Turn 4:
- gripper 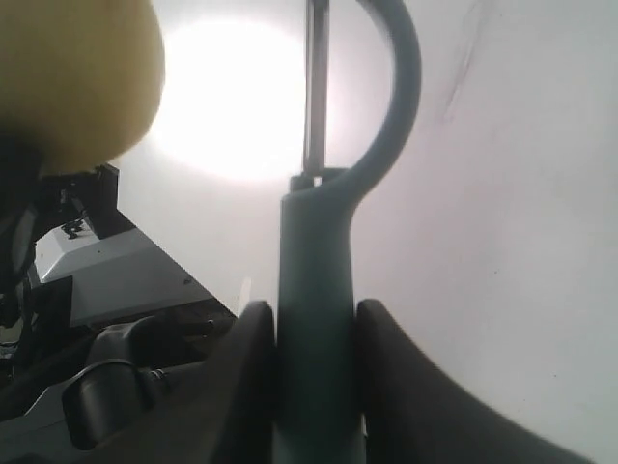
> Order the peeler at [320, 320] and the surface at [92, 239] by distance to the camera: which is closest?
the peeler at [320, 320]
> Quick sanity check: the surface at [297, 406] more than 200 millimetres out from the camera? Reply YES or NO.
NO
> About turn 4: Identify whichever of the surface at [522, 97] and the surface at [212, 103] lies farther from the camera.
the surface at [212, 103]
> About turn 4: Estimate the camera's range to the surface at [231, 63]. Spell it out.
five hundred forty-five millimetres
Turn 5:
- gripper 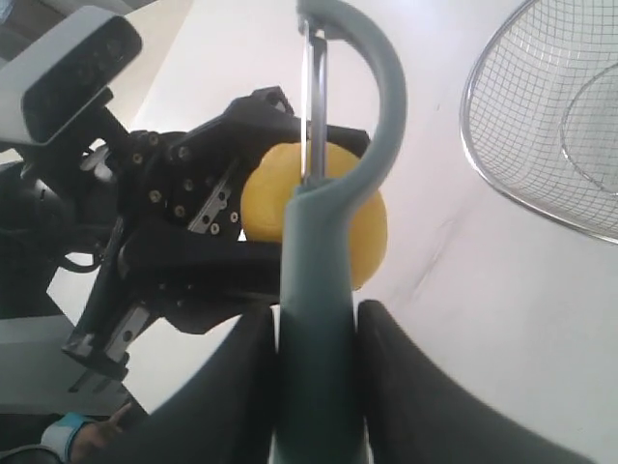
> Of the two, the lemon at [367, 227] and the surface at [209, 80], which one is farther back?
the surface at [209, 80]
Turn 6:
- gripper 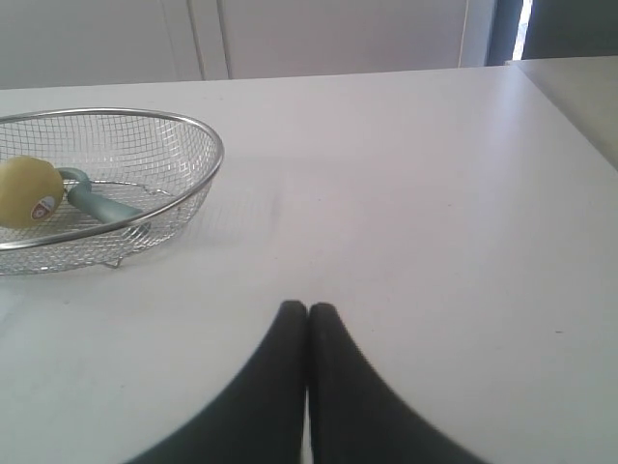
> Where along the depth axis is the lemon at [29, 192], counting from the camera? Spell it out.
three hundred ninety-six millimetres
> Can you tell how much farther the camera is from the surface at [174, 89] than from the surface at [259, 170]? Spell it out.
two hundred six millimetres
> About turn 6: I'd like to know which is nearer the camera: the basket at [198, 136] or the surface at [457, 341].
the surface at [457, 341]
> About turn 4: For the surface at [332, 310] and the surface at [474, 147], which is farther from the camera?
the surface at [474, 147]
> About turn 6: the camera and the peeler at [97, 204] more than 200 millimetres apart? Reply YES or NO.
YES
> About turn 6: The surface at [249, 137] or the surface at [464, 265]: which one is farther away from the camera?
the surface at [249, 137]
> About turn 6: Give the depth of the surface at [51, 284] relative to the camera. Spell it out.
three hundred seventy-four millimetres
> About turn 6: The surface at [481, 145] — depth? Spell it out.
five hundred five millimetres
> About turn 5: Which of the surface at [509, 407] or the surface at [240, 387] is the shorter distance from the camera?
the surface at [240, 387]
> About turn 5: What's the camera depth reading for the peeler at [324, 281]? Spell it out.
one hundred five millimetres
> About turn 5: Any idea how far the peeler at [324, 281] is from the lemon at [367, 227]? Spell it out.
sixty-six millimetres
